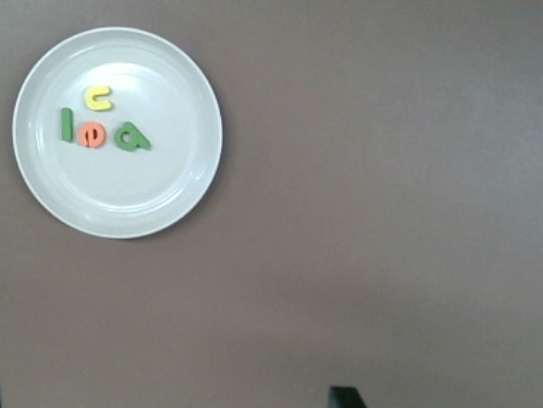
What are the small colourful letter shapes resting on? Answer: On the round plate
How far away from the viewer does the point at column 467, row 371 sit (cm)? Answer: 61.1 centimetres
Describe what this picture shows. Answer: A pale round plate with a few small yellow, green and orange letter-shaped pieces on it sits on a plain brownish-grey surface, with a small dark object at the bottom edge.
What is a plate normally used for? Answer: A plate is normally used for serving and eating food.
what is distance of the point at column 283, row 404 to the camera
(in cm) Answer: 59.6 centimetres
Depth estimate for the beige plate at column 160, row 187, please. (in cm) Answer: 54.1 centimetres
Could you work out the distance between the point at column 369, row 295 and the beige plate at column 160, row 187 (cm)? Answer: 24.1 centimetres
